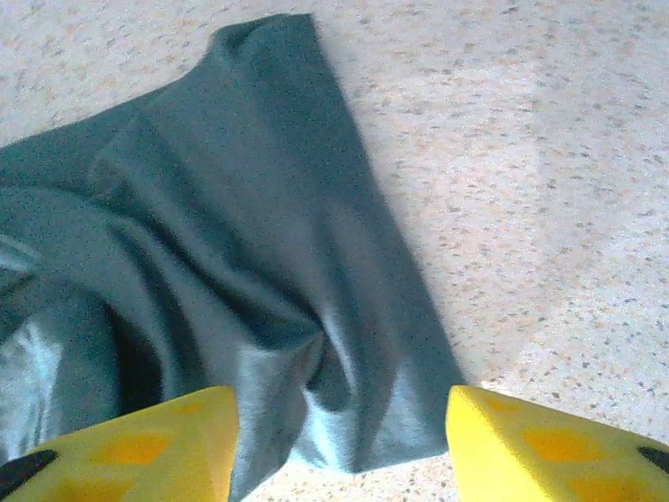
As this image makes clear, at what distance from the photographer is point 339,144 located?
0.208m

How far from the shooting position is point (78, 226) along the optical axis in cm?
19.1

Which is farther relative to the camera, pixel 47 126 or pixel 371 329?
pixel 47 126

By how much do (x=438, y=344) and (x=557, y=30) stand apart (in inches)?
6.66

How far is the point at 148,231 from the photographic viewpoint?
0.192 m

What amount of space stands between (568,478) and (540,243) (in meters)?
0.179

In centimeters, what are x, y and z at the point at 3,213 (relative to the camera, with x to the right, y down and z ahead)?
(-15.9, -2.0, 19.3)

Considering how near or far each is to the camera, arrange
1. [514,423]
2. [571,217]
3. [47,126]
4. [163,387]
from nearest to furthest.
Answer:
[514,423] → [163,387] → [571,217] → [47,126]

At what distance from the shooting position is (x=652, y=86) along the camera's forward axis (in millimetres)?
201

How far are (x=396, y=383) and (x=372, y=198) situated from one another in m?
0.093

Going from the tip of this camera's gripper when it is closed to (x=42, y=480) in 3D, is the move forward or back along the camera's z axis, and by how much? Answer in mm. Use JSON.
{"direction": "back", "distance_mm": 36}

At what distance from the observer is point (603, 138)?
0.206m

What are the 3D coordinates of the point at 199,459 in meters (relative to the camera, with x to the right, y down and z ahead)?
(-0.024, 0.036, 0.072)

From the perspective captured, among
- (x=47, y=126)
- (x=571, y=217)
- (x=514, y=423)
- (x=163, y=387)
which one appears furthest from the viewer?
(x=47, y=126)

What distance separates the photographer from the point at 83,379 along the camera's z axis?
0.175 m

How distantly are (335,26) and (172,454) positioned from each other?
0.705 feet

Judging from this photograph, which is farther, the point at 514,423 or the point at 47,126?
the point at 47,126

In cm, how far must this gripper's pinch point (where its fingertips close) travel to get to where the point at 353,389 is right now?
9.7

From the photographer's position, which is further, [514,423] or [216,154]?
[216,154]

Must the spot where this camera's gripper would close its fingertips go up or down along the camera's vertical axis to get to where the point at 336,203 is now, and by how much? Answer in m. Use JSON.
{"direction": "up", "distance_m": 0.060}

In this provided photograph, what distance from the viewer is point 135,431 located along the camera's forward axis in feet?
0.236

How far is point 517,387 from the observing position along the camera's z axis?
224mm

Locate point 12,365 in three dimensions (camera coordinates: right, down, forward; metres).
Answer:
(-0.155, 0.053, 0.193)

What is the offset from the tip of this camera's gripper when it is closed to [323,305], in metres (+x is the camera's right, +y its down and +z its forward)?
(-0.007, -0.012, 0.093)

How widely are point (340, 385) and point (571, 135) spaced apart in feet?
0.559

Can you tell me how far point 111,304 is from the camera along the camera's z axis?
0.192 meters

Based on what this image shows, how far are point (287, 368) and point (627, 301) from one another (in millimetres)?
180
